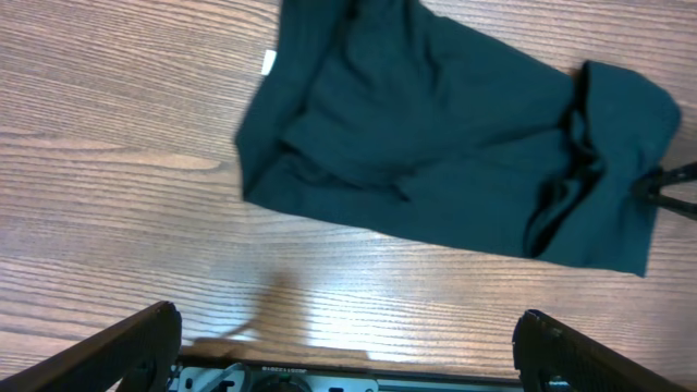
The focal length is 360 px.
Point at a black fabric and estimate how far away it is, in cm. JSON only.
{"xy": [419, 136], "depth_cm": 37.0}
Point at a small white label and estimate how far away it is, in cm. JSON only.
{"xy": [269, 58], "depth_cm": 35.4}
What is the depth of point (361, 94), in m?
0.37
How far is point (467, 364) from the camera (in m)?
0.42
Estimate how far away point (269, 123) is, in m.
0.36
